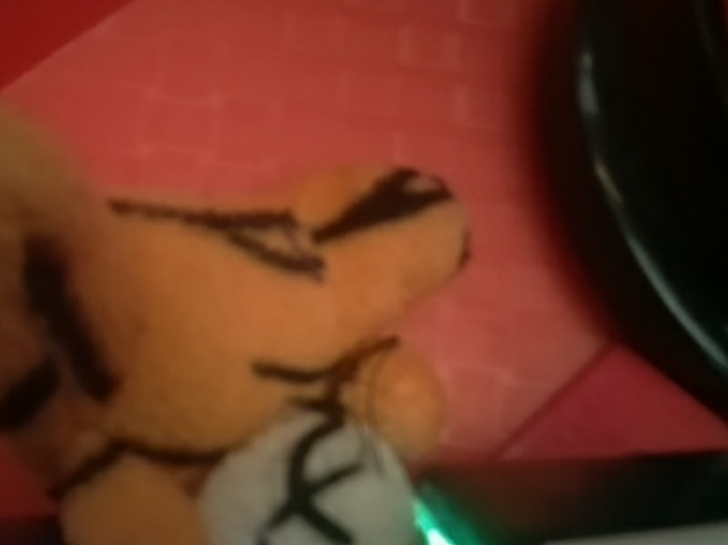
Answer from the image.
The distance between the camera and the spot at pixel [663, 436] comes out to 7.6 centimetres.
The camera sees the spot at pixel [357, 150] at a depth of 8.3 centimetres.
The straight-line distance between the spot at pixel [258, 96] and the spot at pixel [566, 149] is 4.1 centimetres.
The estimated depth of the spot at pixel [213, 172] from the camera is 7.8 centimetres.
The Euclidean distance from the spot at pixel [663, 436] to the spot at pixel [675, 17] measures 4.8 centimetres.
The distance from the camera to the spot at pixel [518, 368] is 7.9 centimetres.
